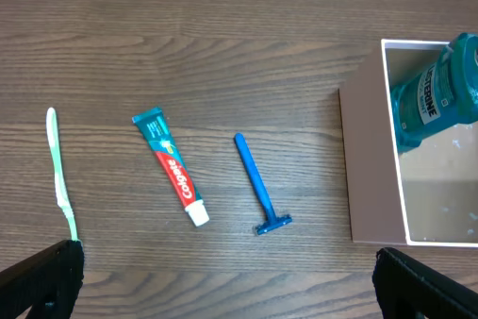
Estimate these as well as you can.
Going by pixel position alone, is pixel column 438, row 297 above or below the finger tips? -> below
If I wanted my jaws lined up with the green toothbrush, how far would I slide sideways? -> left by 174 mm
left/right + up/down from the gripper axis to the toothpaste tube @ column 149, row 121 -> left by 89 mm, down by 53 mm
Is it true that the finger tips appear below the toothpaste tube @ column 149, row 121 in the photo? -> yes
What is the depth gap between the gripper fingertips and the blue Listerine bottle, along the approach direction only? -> about 179 mm
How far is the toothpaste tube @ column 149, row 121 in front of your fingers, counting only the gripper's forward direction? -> about 258 mm
